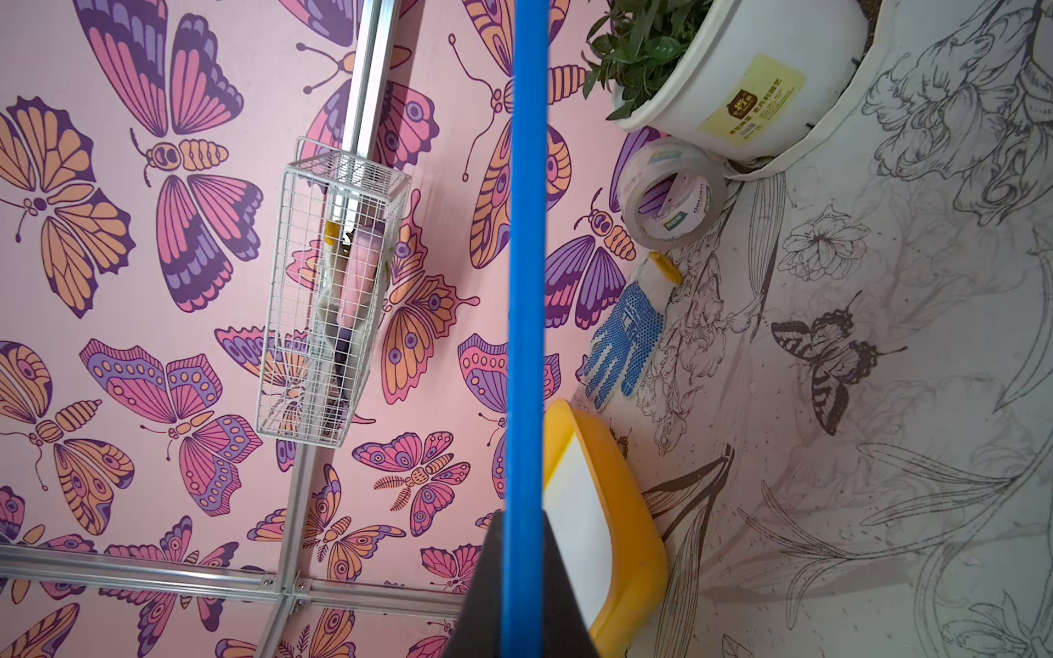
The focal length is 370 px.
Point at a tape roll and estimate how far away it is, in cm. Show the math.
Location: (671, 165)
Edge pixels: (634, 154), (702, 235)
Size in the image = √((702 - 634)² + (235 - 154)²) = 106 px
Real size ≈ 11.4 cm
Depth = focal length × real size / size in the image = 370 × 11.4 / 106 = 39.8 cm
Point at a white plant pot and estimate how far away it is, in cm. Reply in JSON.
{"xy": [765, 69], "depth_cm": 27.8}
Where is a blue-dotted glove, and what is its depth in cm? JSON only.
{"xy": [627, 336], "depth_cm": 50.1}
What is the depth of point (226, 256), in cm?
49.4
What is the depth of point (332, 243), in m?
0.325
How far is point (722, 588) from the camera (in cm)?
29.3
